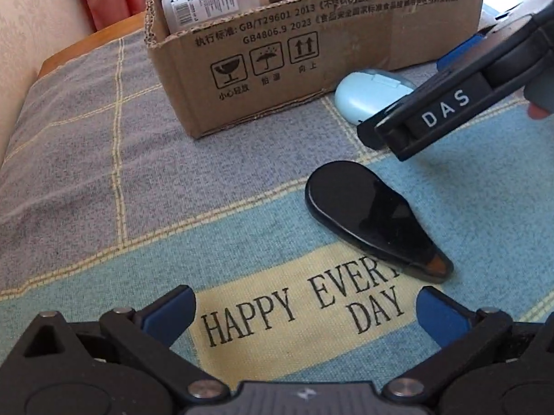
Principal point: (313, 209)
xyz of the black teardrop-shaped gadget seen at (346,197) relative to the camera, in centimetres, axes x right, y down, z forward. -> (2.1, -0.5, 17.3)
